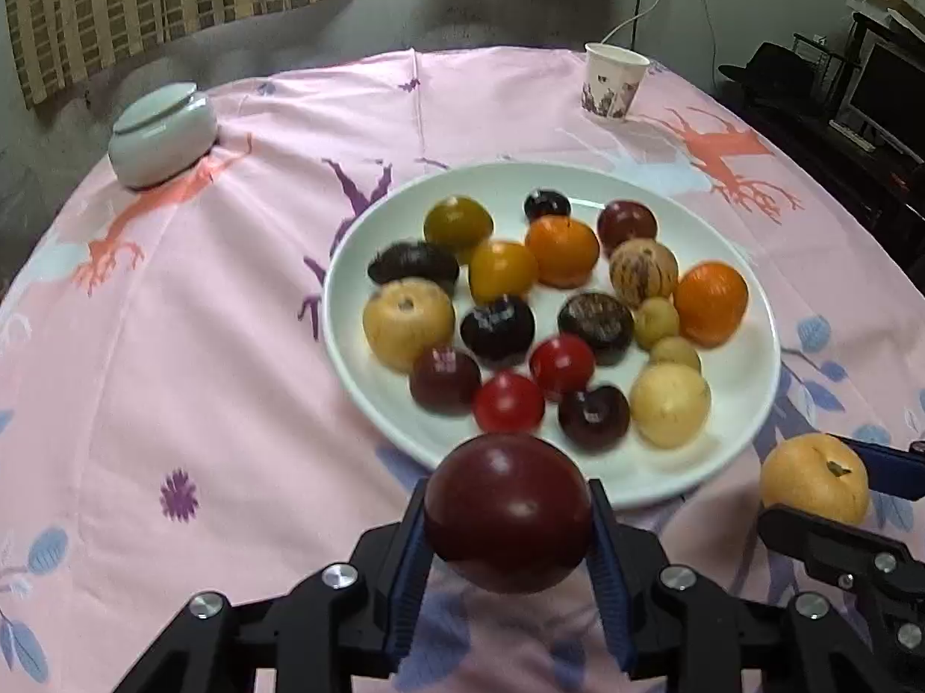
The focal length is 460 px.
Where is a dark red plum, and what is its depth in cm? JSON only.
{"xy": [507, 511], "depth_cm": 9.2}
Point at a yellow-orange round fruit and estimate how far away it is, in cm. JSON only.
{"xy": [814, 478], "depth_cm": 12.4}
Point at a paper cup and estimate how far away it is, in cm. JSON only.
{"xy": [614, 83], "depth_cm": 40.7}
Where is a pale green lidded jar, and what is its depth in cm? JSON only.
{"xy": [163, 135], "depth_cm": 32.8}
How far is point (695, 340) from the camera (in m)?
0.26
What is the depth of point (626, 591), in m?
0.08
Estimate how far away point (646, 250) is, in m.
0.25
